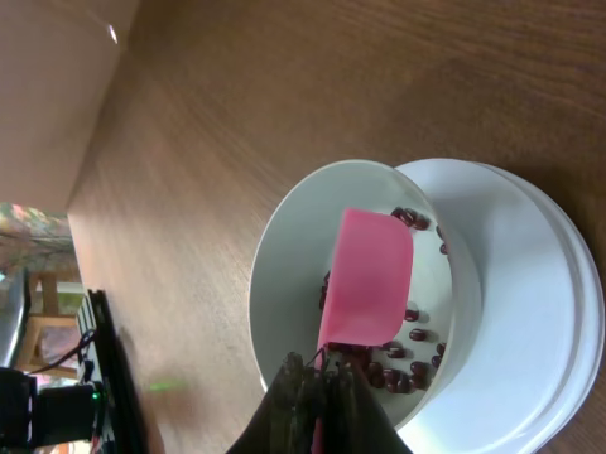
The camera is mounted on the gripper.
the surface at (212,90) to the surface at (427,328) dist - 16.1 inches
depth to the surface at (427,328) - 7.4 inches
closer to camera (the surface at (378,39) vs the surface at (549,423)) - The surface at (549,423)
depth at the surface at (90,402) - 19.5 inches
the surface at (378,39) to the surface at (148,337) dist - 16.6 inches
